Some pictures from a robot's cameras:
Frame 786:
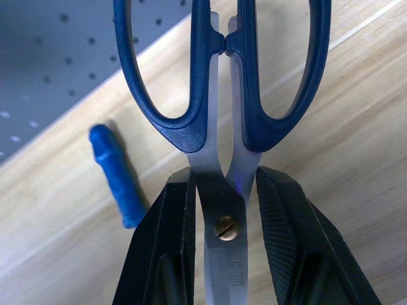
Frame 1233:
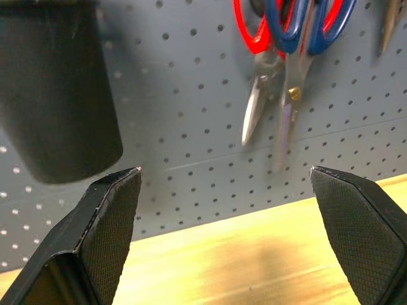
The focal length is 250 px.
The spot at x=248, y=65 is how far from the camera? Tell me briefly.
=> Around 235 mm.
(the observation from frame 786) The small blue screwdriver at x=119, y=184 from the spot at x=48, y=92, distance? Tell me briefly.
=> Roughly 105 mm in a straight line.
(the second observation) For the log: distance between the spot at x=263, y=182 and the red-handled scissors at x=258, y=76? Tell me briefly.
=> Looks like 138 mm.
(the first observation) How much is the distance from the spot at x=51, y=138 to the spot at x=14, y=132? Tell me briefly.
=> Roughly 30 mm.
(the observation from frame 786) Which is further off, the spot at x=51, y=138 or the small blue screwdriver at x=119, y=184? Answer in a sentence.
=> It would be the spot at x=51, y=138.
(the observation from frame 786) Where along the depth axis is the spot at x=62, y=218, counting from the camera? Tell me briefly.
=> Depth: 224 mm.
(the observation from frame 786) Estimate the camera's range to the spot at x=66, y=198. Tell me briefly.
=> Somewhere near 227 mm.
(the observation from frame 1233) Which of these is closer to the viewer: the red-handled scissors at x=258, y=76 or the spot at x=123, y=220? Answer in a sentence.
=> The nearer one is the spot at x=123, y=220.
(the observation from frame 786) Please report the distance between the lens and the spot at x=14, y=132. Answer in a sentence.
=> The spot at x=14, y=132 sits about 231 mm away.
